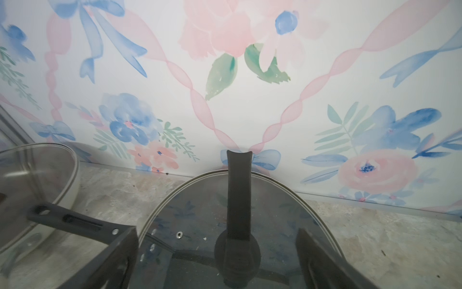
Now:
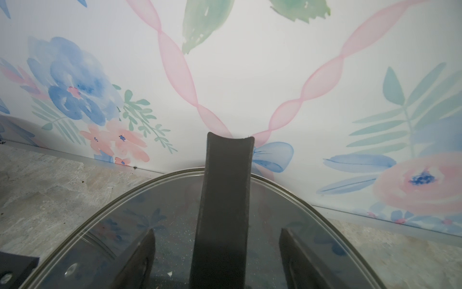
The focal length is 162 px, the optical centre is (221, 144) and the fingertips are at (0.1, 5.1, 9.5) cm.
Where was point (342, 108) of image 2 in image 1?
[307, 127]
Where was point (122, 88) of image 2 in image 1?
[163, 120]
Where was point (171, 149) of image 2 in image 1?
[195, 158]
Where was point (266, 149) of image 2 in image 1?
[262, 155]
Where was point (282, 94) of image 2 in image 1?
[269, 120]
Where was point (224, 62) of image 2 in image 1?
[231, 104]
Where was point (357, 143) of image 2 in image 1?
[320, 147]
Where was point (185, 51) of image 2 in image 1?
[207, 99]
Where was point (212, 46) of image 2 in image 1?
[223, 96]
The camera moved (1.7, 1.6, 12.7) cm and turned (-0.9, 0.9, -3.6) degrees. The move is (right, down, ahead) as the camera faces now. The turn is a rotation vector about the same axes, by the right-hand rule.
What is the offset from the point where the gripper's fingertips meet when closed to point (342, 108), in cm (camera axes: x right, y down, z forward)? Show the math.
Same point in image 1: (307, 127)
Lens distortion: small
Without the rotation = (307, 127) rotated by (0.9, -0.9, 3.6) degrees = (305, 130)
Shift in x = 305 - 342 = -37 px
Pixels from centre = 305 - 221 = 84 px
Depth = (focal length × move right - pixels from centre × move ahead) / shift = (162 × 1.7 - 84 × 12.7) / (-37) = (275.4 - 1066.8) / (-37) = -791.4 / (-37) = 21.4 cm
Right of the camera ≈ 16.2 cm
Down from the camera ≈ -4.6 cm
From the fingertips = (right, down, depth) - fingertips = (16.2, -4.6, 21.4) - (0.1, 5.1, 9.5) = (16.1, -9.7, 11.9) cm
If I closed now, would that point be between the fingertips? no
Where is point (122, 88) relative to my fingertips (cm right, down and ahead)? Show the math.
Same point in image 1: (163, 120)
Lens distortion: small
Without the rotation = (163, 120) rotated by (0.9, -0.9, 3.6) degrees = (162, 114)
Shift in x = 162 - 122 = 40 px
Pixels from centre = 162 - 221 = -59 px
Depth = (focal length × move right - pixels from centre × move ahead) / shift = (162 × 1.7 - (-59) × 12.7) / 40 = (275.4 - (-749.3)) / 40 = 1024.7 / 40 = 25.6 cm
Right of the camera ≈ -15.6 cm
Down from the camera ≈ -8.3 cm
From the fingertips = (right, down, depth) - fingertips = (-15.6, -8.3, 25.6) - (0.1, 5.1, 9.5) = (-15.7, -13.4, 16.1) cm
If I closed now, would that point be between the fingertips? no
